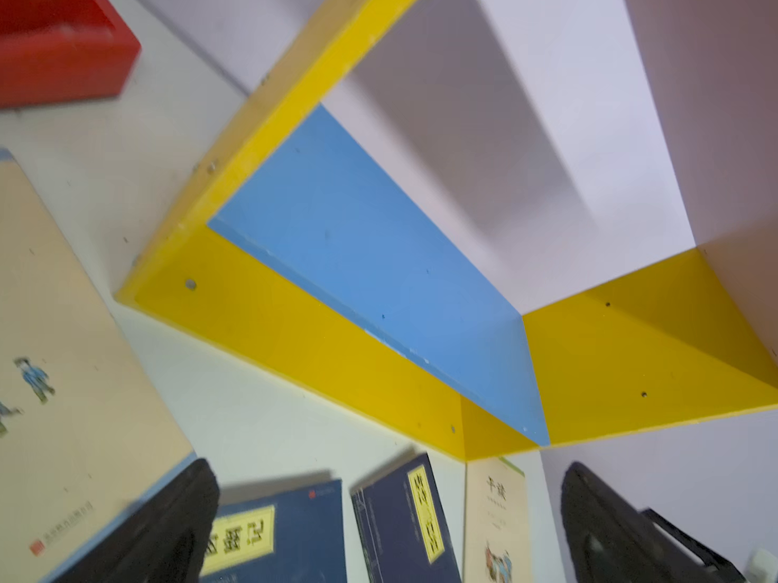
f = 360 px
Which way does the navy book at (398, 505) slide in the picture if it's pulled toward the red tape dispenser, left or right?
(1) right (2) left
2
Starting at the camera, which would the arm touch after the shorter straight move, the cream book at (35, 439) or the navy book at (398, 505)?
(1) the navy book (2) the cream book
2
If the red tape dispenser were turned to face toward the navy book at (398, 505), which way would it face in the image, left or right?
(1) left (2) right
2
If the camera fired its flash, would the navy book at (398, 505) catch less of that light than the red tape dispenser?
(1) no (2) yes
2
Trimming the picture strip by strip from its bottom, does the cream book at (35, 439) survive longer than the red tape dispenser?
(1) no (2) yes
1
